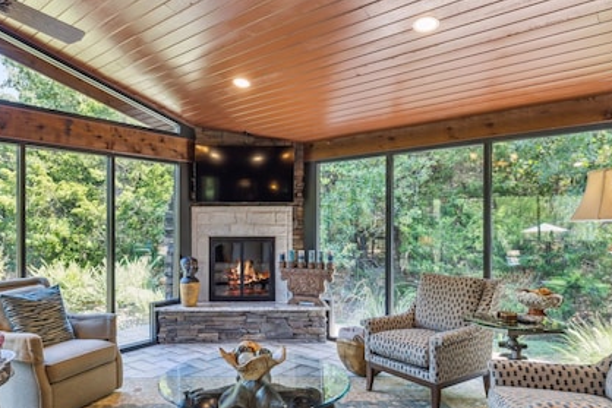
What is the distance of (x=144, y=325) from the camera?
5.03m

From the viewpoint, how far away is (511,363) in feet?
9.07

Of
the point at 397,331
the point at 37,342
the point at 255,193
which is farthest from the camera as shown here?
the point at 255,193

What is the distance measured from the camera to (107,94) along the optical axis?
4.72 m

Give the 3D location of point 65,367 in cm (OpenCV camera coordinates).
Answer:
(-177, 120, 299)

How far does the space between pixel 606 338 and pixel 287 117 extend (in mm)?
3604

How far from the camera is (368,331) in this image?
3.85m

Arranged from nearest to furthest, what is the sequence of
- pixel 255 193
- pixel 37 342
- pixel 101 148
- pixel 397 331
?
pixel 37 342
pixel 397 331
pixel 101 148
pixel 255 193

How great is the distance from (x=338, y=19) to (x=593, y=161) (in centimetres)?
276

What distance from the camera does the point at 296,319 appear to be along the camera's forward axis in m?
5.34

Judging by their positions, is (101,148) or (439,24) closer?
(439,24)

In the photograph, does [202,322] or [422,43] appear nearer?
[422,43]

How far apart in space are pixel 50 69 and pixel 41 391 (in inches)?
124

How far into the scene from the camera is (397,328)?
13.1 ft

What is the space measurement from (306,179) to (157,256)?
2.20 metres

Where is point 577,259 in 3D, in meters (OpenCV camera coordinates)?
(2.39, 0.51, 4.31)

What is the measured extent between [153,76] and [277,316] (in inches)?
121

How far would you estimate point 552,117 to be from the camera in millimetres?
4373

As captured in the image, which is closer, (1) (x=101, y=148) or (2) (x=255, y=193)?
(1) (x=101, y=148)

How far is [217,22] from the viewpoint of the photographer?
3.16 m

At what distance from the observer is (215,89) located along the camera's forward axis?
4.37 meters

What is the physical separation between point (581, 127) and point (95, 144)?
468 centimetres

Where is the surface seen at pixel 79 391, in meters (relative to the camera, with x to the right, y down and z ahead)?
(-1.74, 1.44, 3.14)
